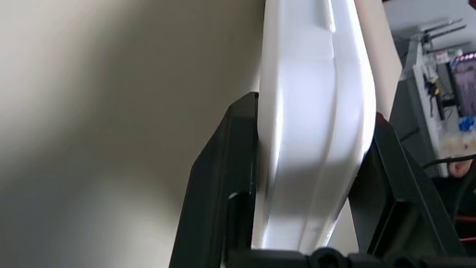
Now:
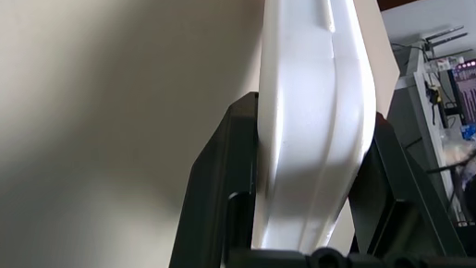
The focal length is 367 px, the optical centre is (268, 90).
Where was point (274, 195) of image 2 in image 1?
on the gripper
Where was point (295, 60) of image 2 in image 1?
moved
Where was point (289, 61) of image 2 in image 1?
moved
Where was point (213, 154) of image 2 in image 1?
on the gripper
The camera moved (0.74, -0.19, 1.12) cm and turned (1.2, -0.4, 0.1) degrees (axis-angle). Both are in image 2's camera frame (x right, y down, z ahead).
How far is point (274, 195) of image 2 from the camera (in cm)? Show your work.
Same point in image 1: it moves with the camera, so can't triangulate
Depth ~ 9.9 cm
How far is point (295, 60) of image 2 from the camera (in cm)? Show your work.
Same point in image 1: it moved, so can't triangulate
Depth ~ 9.4 cm
